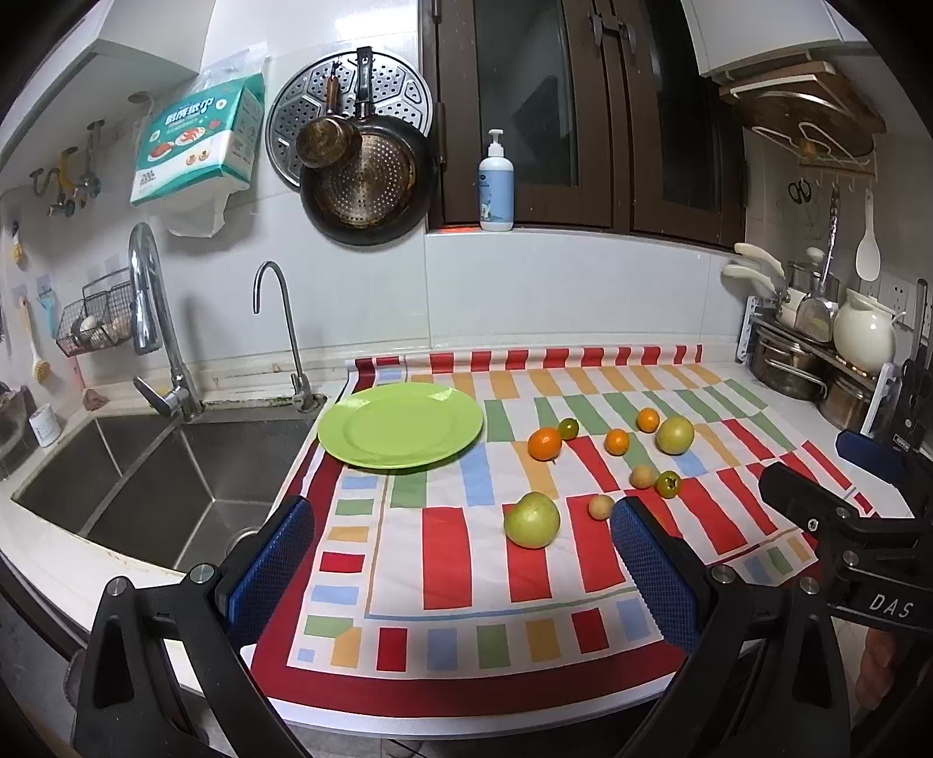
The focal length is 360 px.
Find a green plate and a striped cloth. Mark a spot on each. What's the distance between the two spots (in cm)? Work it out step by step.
Green plate: at (401, 433), depth ≈ 47.0 cm
Striped cloth: at (467, 589), depth ≈ 26.4 cm
Offset across the image ≈ 13.9 cm
Depth offset = 47.0 − 26.4 = 20.6 cm
Straight-line distance = √(offset across the image² + depth offset²) = √(13.9² + 20.6²) = 24.9 cm
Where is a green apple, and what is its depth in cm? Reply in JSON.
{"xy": [532, 519], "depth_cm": 28.5}
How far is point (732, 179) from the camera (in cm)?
55.4
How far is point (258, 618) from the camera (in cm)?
6.5
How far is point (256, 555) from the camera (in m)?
0.073
